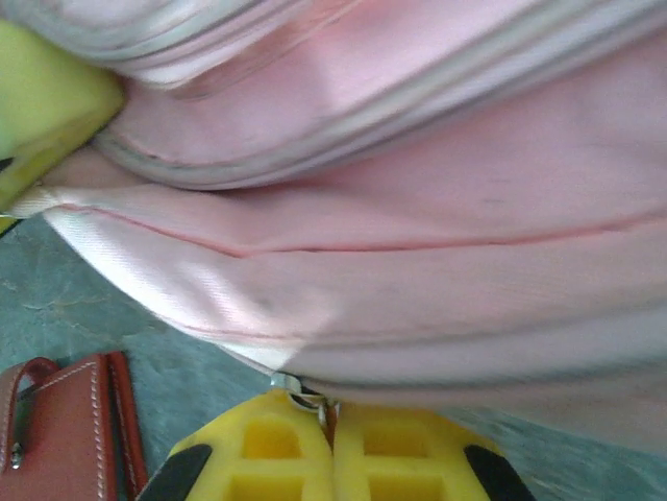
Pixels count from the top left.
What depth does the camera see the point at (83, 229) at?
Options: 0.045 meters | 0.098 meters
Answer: 0.098 meters
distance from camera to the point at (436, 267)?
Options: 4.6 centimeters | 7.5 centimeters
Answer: 7.5 centimeters
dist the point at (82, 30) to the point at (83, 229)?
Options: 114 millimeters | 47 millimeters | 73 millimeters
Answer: 47 millimeters
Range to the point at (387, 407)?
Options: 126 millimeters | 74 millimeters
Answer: 74 millimeters
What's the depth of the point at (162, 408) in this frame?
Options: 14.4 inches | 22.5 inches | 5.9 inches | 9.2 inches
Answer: 5.9 inches
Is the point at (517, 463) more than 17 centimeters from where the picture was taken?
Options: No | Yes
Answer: No
